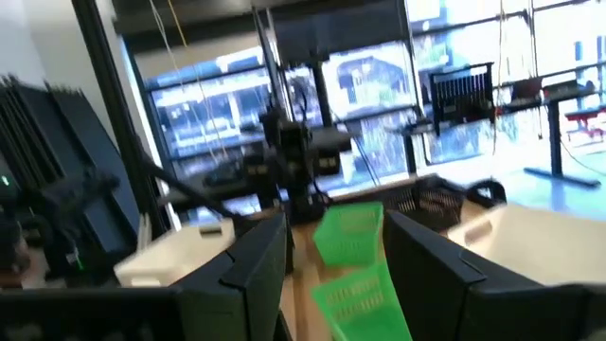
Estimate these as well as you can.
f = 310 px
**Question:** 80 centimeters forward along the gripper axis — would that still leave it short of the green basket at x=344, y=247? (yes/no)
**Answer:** no

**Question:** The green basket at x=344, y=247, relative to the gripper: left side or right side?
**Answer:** right

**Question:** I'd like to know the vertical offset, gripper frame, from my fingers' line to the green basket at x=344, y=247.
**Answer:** 24.7 centimeters down

